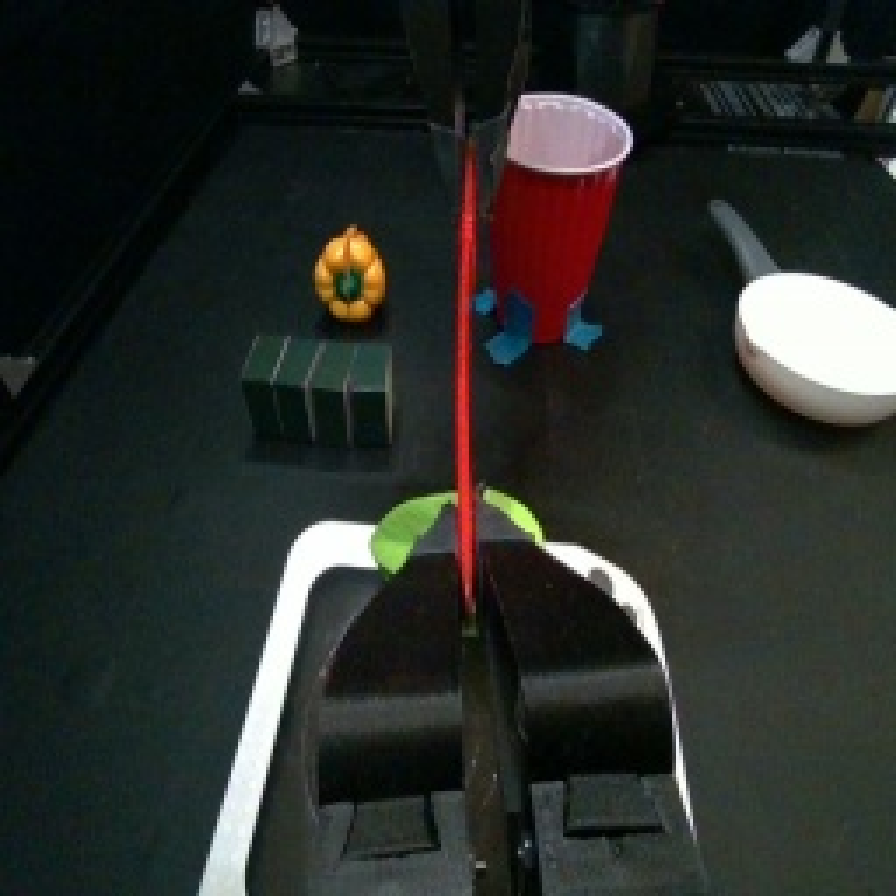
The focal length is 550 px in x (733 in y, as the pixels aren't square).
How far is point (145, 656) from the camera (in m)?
0.272
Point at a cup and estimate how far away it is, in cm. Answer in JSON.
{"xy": [554, 197], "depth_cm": 34.4}
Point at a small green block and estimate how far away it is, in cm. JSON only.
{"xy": [372, 369], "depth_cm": 33.7}
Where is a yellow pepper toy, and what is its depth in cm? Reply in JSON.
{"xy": [351, 274], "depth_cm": 40.4}
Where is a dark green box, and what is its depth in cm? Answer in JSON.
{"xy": [295, 365], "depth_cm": 33.9}
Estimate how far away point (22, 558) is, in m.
0.303
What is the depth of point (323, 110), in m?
0.622
